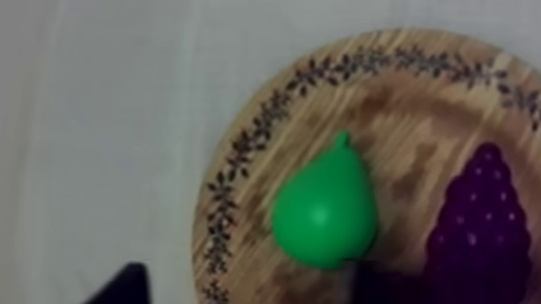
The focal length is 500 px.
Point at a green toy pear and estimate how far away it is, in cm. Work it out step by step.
Position in the image: (326, 212)
Endpoints: (286, 253), (368, 178)
Size in pixels = √((368 - 286)² + (253 - 178)²) = 111 px
Physical size ≈ 7.3 cm
Distance = focal length · physical size / size in pixels = 500 · 7.3 / 111 = 32.9 cm
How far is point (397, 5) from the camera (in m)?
0.346
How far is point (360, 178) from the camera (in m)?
0.316
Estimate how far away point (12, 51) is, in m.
0.478
